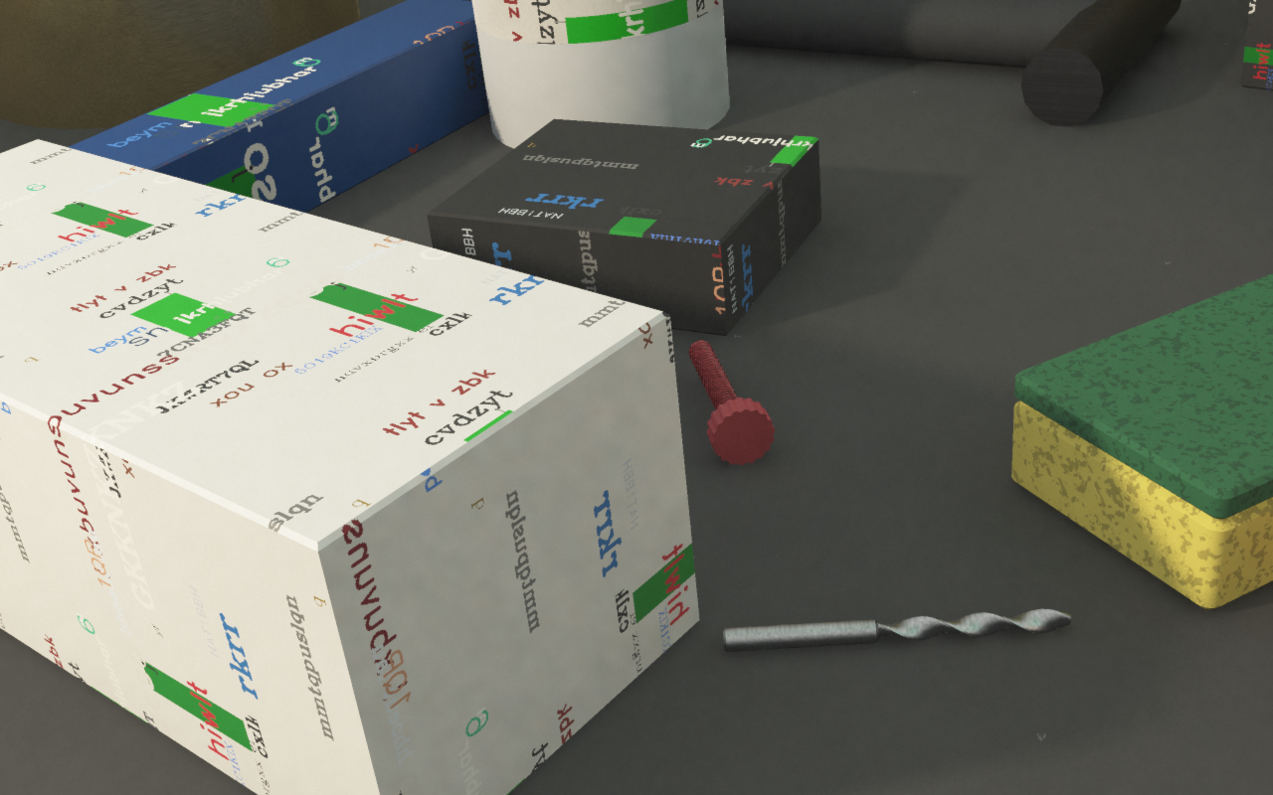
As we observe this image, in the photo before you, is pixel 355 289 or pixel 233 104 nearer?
pixel 355 289

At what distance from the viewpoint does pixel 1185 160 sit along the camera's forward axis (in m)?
0.455

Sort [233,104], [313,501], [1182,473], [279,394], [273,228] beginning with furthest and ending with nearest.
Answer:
[233,104] > [273,228] > [1182,473] > [279,394] > [313,501]

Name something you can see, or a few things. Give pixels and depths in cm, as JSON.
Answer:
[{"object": "bolt", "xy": [733, 416], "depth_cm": 32.6}]

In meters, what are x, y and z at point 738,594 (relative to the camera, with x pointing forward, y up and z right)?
(0.292, -0.039, 0.020)

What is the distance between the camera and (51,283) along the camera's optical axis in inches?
11.31

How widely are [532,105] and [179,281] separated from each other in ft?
0.793

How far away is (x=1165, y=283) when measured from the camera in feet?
1.270

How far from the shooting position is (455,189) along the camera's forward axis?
1.620 ft

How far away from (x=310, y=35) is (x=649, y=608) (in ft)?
1.350

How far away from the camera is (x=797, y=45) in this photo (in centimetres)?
57.6

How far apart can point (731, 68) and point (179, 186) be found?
0.971 ft

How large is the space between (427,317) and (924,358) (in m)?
0.152

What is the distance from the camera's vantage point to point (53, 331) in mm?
268

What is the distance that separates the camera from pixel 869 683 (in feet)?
0.875

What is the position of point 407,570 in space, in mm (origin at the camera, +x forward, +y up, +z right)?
(216, -25, -34)

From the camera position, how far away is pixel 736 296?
0.387 meters

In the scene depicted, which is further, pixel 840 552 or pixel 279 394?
pixel 840 552
